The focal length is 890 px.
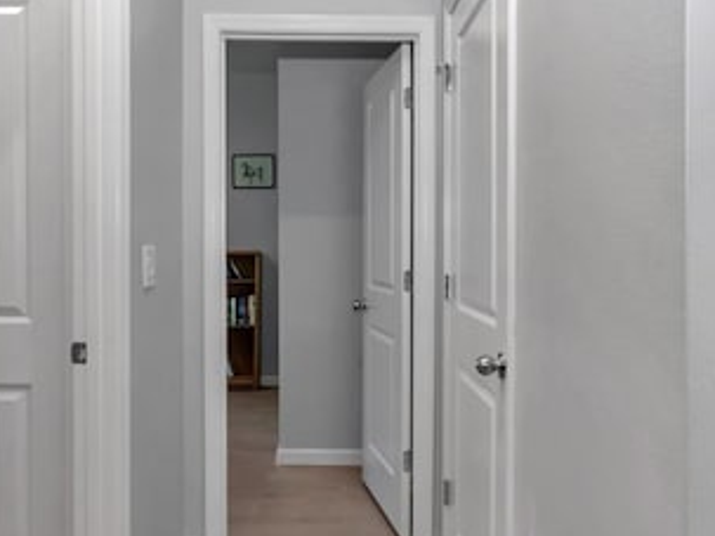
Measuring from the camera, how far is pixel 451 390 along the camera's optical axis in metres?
3.07

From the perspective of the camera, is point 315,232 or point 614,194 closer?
point 614,194

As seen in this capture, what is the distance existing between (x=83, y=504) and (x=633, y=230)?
166 centimetres

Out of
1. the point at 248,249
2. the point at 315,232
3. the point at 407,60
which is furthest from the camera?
the point at 248,249

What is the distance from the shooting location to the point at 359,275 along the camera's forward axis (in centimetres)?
475

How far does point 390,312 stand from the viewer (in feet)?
12.3

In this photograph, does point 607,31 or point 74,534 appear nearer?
point 607,31

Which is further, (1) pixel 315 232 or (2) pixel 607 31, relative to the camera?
(1) pixel 315 232

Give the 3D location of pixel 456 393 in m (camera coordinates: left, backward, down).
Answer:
(-0.33, -2.97, 0.41)

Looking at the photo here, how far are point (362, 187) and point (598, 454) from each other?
341 cm

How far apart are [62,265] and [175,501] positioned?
1093 millimetres

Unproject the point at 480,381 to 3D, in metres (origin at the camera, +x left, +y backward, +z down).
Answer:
(-0.34, -2.51, 0.32)

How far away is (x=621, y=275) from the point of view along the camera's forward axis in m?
1.32

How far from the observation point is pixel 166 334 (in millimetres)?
2964

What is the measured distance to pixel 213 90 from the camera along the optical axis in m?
3.30

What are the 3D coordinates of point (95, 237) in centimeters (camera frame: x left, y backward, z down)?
(67, -229, -8)

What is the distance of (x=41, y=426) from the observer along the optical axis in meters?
2.48

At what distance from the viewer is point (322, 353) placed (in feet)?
15.7

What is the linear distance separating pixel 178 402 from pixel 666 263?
91.1 inches

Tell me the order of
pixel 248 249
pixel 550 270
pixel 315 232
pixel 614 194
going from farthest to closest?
pixel 248 249
pixel 315 232
pixel 550 270
pixel 614 194

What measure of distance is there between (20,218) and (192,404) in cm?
111

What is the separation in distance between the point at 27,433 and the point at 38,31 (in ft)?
3.64

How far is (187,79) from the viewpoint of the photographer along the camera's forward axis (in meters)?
3.29
